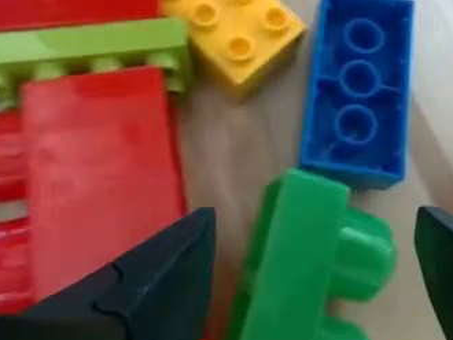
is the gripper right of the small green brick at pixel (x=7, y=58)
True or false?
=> true
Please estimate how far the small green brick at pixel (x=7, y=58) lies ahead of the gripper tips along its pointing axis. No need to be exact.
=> Around 0.03m to go.
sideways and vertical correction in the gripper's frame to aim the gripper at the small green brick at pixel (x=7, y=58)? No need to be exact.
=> You'd move 0.09m to the left and 0.04m up.
